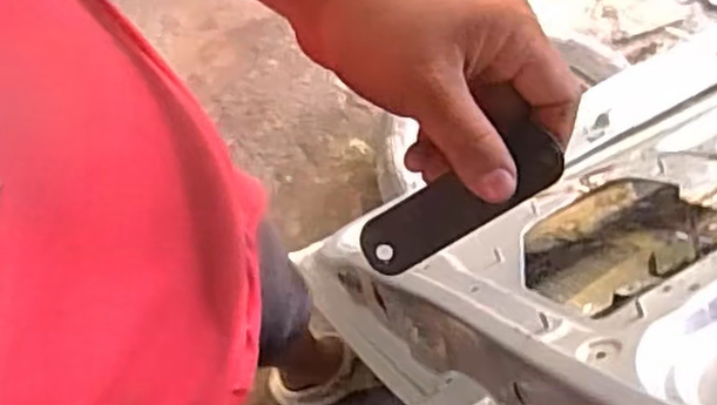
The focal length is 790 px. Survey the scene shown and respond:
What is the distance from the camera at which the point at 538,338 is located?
0.668m

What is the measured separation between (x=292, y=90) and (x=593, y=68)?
0.610 m

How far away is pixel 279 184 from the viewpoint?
158.2cm

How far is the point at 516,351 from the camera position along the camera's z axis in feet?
2.144

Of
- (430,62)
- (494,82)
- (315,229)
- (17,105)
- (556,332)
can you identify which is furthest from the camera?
(315,229)

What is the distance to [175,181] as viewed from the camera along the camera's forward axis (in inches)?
14.22

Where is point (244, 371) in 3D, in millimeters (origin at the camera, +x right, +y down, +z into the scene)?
(-69, 102, 481)

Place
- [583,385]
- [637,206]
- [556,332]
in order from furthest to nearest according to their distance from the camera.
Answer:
[637,206] > [556,332] > [583,385]

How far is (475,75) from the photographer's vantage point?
374mm

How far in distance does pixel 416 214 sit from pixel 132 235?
135 mm

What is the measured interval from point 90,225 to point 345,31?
137 mm

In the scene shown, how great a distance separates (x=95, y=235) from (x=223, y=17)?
4.914ft

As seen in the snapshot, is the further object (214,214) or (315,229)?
(315,229)

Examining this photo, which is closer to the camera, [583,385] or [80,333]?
[80,333]

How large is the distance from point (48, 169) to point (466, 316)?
0.541 meters

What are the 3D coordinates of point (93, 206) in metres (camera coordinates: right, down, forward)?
(-0.101, 0.001, 0.302)

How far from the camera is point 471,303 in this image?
777 millimetres

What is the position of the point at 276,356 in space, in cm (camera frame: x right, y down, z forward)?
(-13.8, 25.8, 132.9)

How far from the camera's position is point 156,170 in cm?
34.5

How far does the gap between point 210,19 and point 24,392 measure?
1522 mm

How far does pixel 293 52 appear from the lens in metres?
1.700

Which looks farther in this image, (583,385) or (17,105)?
(583,385)

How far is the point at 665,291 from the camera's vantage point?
680 mm
